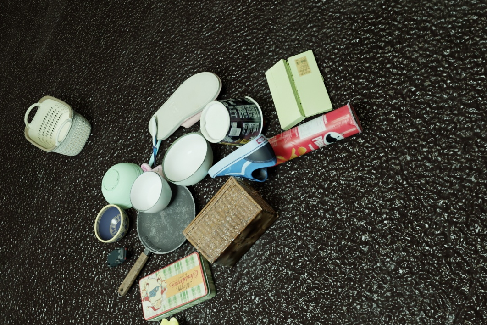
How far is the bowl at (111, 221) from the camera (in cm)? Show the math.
Opposite edges: (111, 204), (111, 242)
Actual size ~ 11.4 cm
Size in the image = 242 - 204 = 38 px
Focal length ~ 420 px
Depth = focal length * actual size / size in the image = 420 * 11.4 / 38 = 126.0 cm
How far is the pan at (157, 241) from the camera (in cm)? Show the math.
Opposite edges: (185, 186), (120, 295)
Actual size ~ 35.0 cm
Size in the image = sqrt((185 - 120)**2 + (295 - 186)**2) = 127 px
Depth = focal length * actual size / size in the image = 420 * 35.0 / 127 = 115.7 cm
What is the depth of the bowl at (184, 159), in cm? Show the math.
Opposite edges: (188, 133), (188, 186)
Actual size ~ 14.4 cm
Size in the image = 186 - 133 = 53 px
Depth = focal length * actual size / size in the image = 420 * 14.4 / 53 = 114.1 cm
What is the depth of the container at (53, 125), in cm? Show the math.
Opposite edges: (25, 112), (86, 142)
Actual size ~ 24.3 cm
Size in the image = sqrt((86 - 25)**2 + (142 - 112)**2) = 68 px
Depth = focal length * actual size / size in the image = 420 * 24.3 / 68 = 150.1 cm
